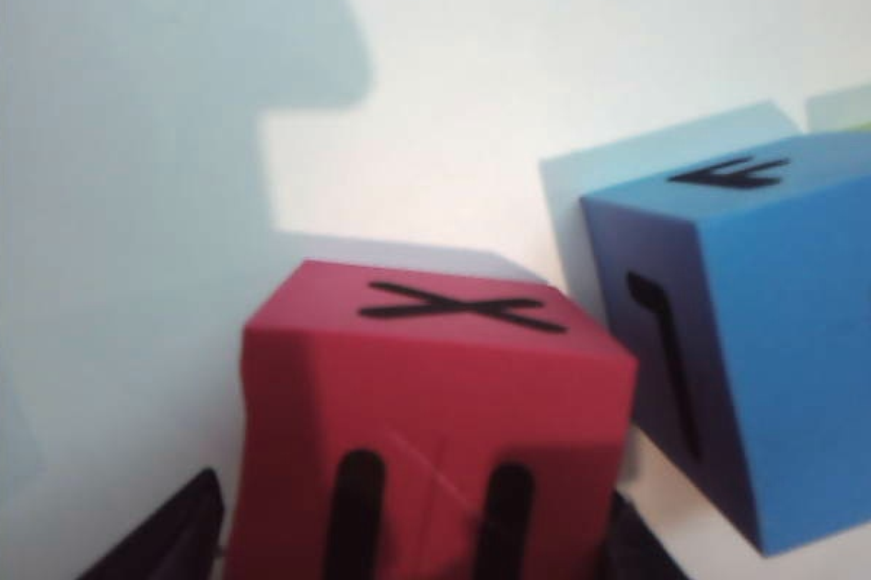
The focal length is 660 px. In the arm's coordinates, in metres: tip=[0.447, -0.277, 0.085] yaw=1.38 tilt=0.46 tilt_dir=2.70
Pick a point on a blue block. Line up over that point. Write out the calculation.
Blue block: at (759, 268)
Where the gripper would land: (402, 497)
Error right in the picture ≈ 0.046 m
Error up in the picture ≈ 0.035 m
Picture right, in the arm's axes = (cos(yaw), sin(yaw)) = (cos(1.38), sin(1.38)) = (0.190, 0.982)
Picture up, in the arm's axes = (-sin(yaw), cos(yaw)) = (-0.982, 0.190)
Move = error right × picture right + error up × picture up = 0.046 × (0.190, 0.982) + 0.035 × (-0.982, 0.190) = (-0.026, 0.052) m
Target = tip + move = (0.447, -0.277) + (-0.026, 0.052) = (0.421, -0.225) m
Length of the move = √((-0.026)² + 0.052²) = 0.058 m
Already lined up (within 0.02 m)? 0.058 ≥ 0.02, so no
